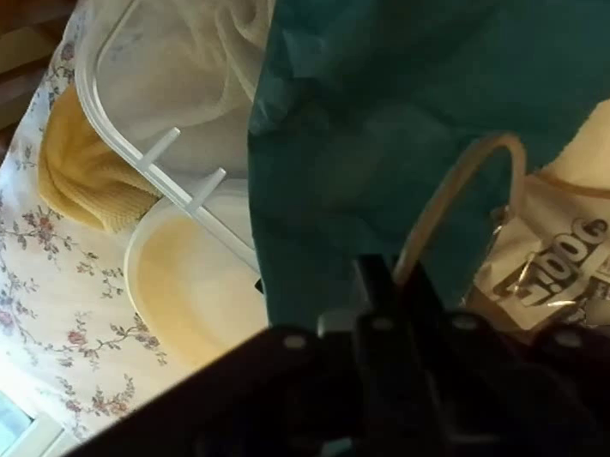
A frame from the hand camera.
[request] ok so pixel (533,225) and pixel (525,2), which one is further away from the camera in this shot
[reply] pixel (533,225)
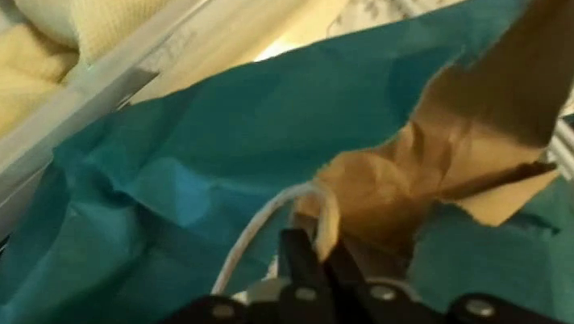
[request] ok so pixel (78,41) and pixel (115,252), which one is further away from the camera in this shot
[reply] pixel (78,41)
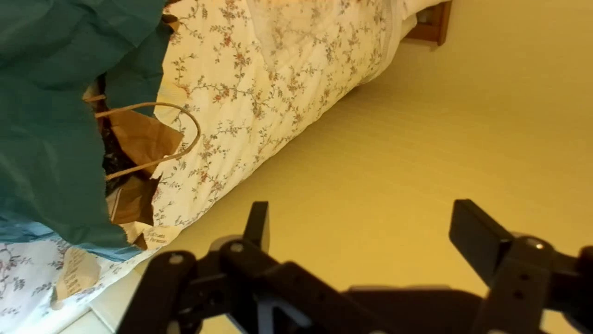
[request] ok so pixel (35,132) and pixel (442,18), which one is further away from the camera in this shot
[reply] pixel (442,18)
